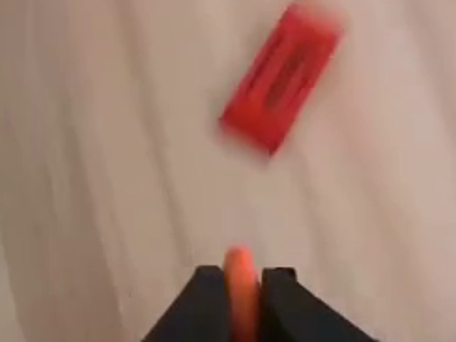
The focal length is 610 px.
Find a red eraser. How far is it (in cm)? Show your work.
Location: (288, 66)
Edge pixels: (257, 60), (310, 91)
Apparent span = sqrt((310 - 257)^2 + (91 - 60)^2) = 61 px
Actual span ≈ 2.1 cm
Distance from the camera = focal length * actual span / apparent span = 610 * 2.1 / 61 = 21.0 cm
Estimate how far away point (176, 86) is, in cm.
20.3
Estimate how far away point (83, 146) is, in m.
0.195
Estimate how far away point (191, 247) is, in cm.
19.1
